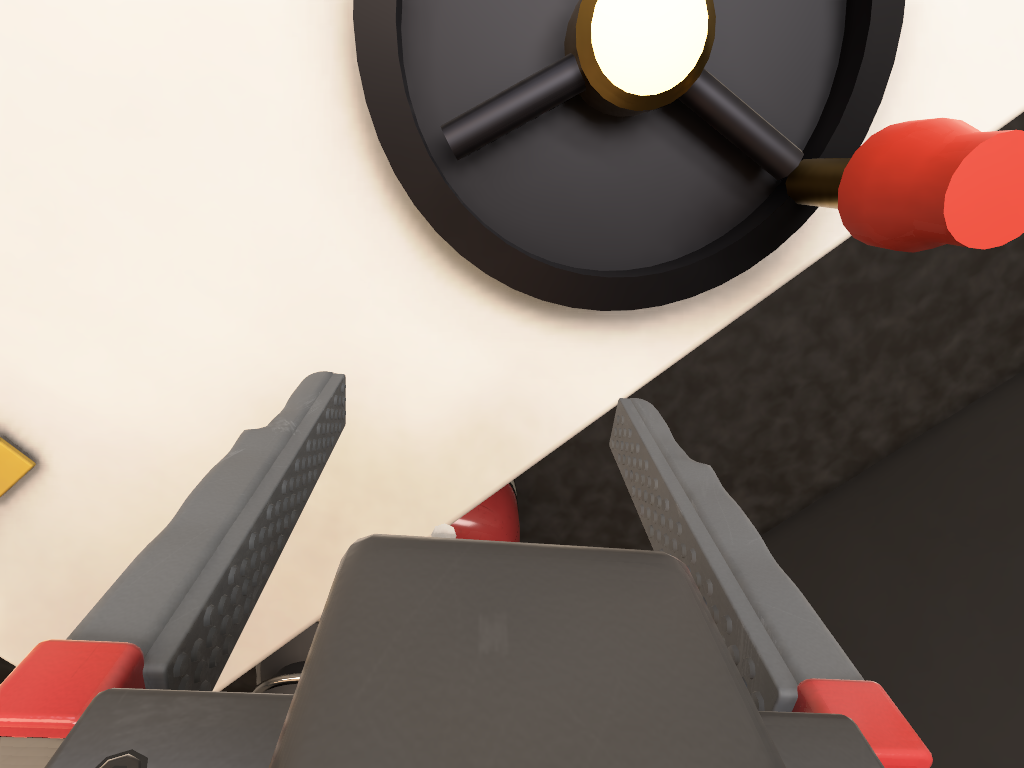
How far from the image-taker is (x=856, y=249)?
99.4 centimetres

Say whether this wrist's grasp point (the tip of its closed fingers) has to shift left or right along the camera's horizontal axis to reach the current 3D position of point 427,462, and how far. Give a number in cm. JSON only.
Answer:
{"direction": "left", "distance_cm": 3.1}

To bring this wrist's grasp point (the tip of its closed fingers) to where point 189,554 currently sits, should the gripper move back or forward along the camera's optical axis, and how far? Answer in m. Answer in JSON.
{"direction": "back", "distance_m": 0.082}

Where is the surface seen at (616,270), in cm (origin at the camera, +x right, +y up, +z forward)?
(4.2, 4.6, 22.3)

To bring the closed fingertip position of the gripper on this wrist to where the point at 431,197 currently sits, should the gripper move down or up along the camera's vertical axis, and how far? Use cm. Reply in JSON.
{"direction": "up", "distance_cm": 7.4}

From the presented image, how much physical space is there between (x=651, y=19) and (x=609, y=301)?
0.092 meters

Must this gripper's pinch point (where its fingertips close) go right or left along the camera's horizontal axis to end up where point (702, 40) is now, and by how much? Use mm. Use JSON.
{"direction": "right", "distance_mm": 67}

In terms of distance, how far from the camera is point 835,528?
43.89 inches

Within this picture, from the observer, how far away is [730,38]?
19.5 cm

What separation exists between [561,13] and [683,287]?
0.105m

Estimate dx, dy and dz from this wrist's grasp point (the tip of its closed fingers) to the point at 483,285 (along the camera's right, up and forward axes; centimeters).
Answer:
(-0.3, 5.0, 6.7)

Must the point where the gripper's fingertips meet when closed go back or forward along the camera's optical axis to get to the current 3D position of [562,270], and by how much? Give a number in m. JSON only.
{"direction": "forward", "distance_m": 0.039}

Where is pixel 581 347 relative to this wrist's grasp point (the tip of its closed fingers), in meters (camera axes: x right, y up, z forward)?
(0.040, 0.024, 0.079)

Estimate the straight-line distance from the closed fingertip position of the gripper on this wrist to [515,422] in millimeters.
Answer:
92

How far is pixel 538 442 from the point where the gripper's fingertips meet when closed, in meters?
0.100

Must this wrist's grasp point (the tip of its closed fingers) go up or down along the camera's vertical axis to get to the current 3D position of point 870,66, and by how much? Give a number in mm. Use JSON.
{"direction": "up", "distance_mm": 117}

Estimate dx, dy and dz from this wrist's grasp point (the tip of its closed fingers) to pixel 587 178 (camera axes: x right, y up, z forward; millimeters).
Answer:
(37, 86, 41)

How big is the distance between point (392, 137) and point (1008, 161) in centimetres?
17.0

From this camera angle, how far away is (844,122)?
0.195 meters

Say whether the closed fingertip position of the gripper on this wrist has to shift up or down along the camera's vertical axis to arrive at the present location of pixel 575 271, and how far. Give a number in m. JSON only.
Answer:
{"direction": "up", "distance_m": 0.051}
